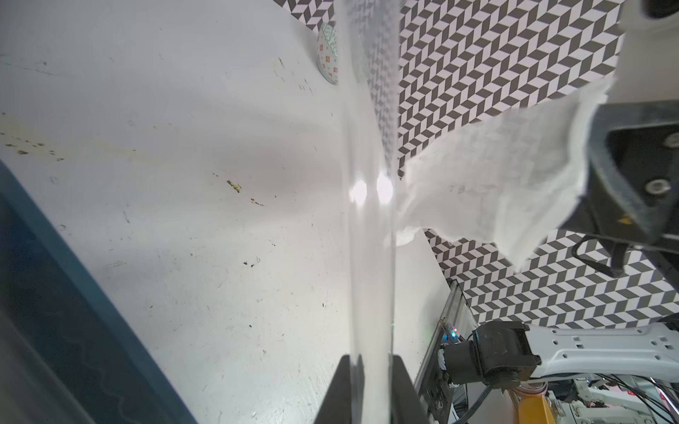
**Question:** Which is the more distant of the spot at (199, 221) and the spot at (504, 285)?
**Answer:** spot at (504, 285)

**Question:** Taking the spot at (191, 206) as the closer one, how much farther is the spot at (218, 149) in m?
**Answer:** 0.043

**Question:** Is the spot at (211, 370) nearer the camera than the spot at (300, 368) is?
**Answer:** Yes.

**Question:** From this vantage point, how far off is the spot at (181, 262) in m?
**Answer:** 0.186

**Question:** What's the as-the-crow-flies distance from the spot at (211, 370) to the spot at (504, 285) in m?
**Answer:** 0.699

